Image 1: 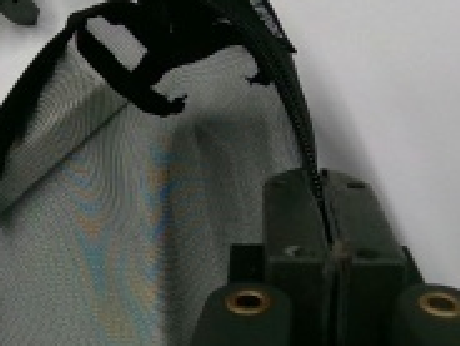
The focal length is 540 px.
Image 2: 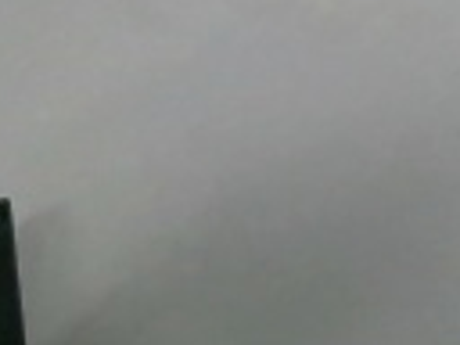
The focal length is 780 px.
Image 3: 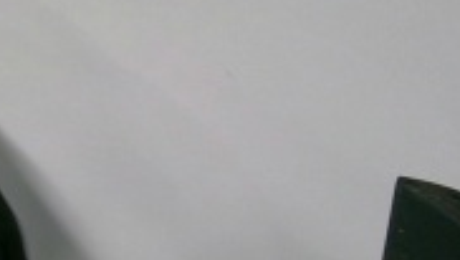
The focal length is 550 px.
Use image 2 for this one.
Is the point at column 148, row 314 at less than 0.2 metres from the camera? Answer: Yes.
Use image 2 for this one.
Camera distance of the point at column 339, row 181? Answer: ~0.118 metres.
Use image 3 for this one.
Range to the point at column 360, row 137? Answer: ~0.239 metres.
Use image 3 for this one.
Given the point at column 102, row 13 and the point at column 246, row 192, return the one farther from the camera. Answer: The point at column 102, row 13.
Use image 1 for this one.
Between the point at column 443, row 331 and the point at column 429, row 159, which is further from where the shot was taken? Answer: The point at column 429, row 159.
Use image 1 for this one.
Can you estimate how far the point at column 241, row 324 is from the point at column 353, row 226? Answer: ~0.028 metres.
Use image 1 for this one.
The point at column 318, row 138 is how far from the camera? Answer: ~0.223 metres.
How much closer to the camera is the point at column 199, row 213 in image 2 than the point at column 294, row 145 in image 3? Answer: 0.119 metres.
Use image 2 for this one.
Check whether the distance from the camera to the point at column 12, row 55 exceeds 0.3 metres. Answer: No.
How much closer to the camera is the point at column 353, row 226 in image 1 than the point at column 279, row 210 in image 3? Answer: 0.128 metres.
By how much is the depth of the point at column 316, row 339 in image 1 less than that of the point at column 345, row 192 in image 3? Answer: 0.143 metres.
